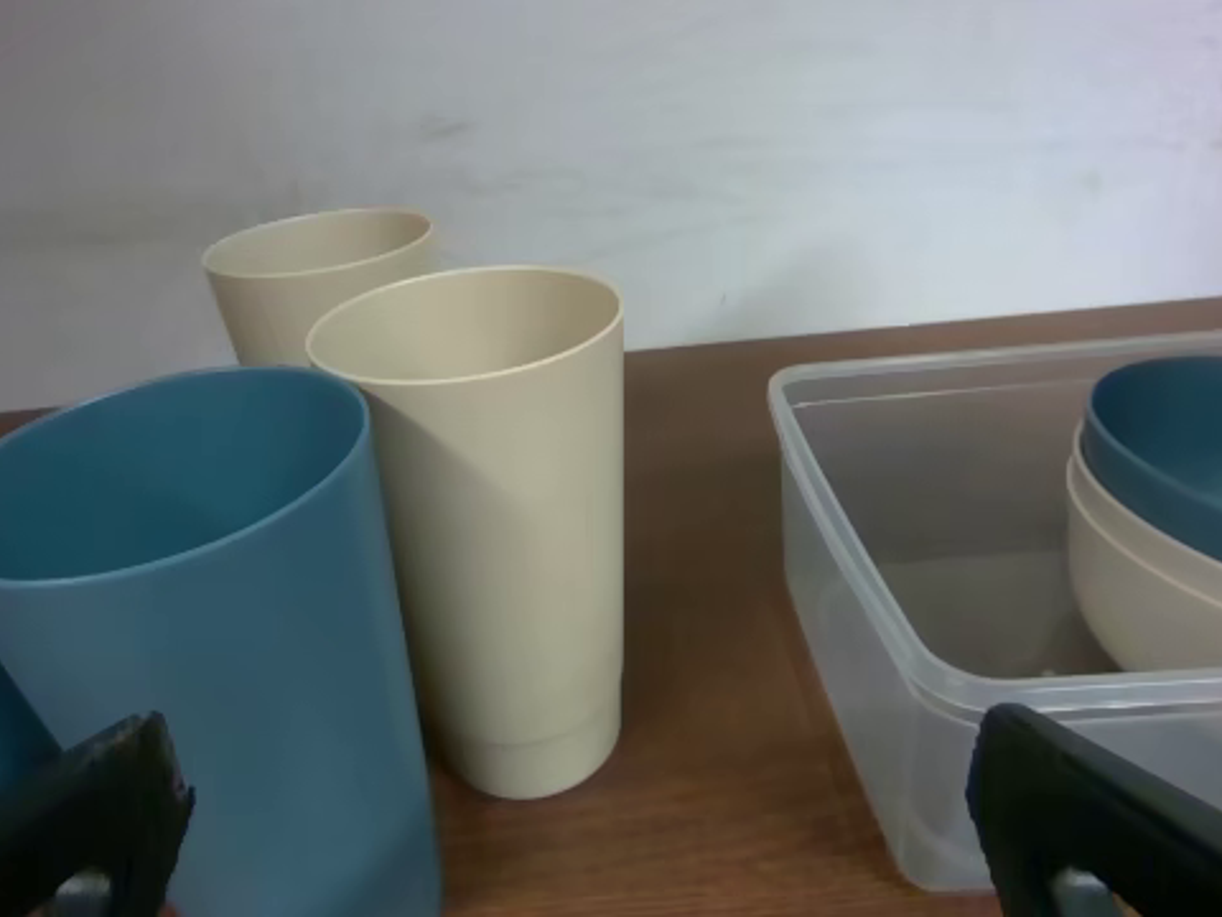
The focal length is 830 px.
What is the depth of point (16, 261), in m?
0.582
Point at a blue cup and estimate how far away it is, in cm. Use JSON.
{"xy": [176, 635], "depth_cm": 16.4}
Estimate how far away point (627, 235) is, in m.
0.608
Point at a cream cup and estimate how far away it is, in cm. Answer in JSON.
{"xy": [495, 510], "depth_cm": 22.8}
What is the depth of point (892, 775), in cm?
25.0
